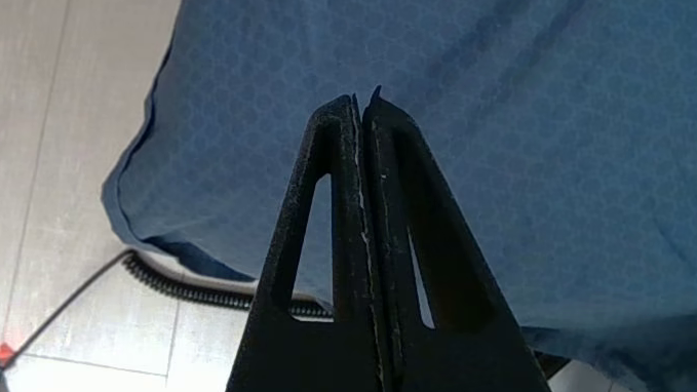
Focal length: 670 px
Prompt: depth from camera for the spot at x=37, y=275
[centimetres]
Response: 91.6 centimetres.

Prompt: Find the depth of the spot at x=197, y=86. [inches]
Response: 11.0 inches.

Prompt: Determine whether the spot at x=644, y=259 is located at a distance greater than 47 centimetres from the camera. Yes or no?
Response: No.

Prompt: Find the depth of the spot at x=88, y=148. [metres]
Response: 0.924 metres.

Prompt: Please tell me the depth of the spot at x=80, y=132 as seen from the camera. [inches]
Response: 36.3 inches.

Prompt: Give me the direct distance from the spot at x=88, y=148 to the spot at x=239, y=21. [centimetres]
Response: 73.2 centimetres.

